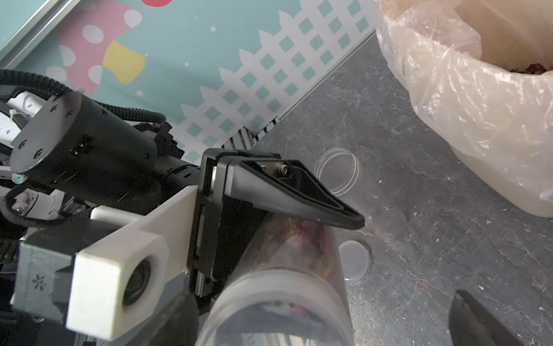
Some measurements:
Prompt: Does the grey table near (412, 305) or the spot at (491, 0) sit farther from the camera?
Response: the grey table near (412, 305)

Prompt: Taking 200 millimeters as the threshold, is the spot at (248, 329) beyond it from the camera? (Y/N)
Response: N

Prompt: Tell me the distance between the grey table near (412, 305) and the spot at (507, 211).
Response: 165 millimeters

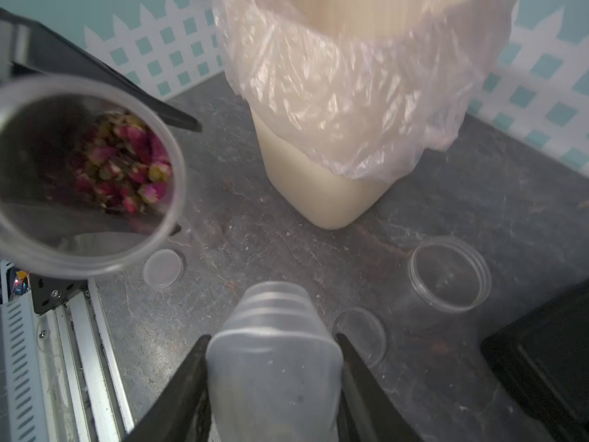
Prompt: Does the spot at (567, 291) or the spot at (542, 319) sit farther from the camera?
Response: the spot at (567, 291)

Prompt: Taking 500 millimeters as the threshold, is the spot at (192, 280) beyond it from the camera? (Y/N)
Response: N

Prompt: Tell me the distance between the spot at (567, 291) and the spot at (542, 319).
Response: 89 millimeters

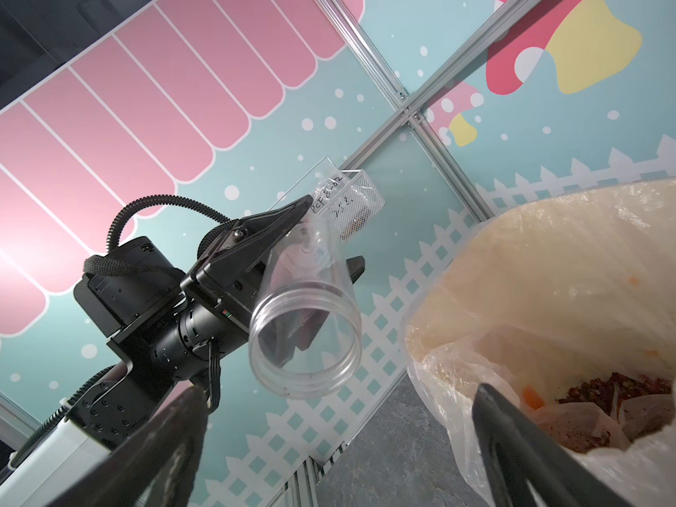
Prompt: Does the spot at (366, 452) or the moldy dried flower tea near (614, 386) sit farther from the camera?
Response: the spot at (366, 452)

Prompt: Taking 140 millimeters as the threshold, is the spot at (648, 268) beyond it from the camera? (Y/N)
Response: Y

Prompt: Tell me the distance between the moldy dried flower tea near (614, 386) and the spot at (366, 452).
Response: 432 millimeters

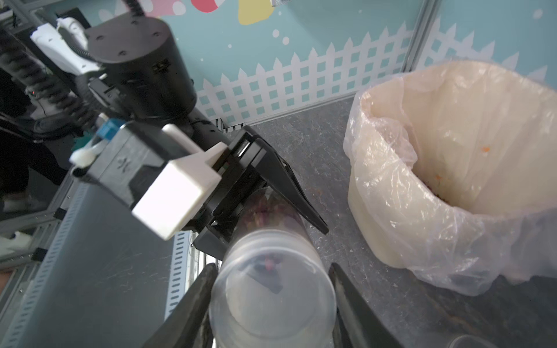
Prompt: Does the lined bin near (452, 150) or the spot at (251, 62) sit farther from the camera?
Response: the spot at (251, 62)

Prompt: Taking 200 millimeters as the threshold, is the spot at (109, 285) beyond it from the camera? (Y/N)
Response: Y

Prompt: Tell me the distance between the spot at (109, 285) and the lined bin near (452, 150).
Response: 762 millimeters

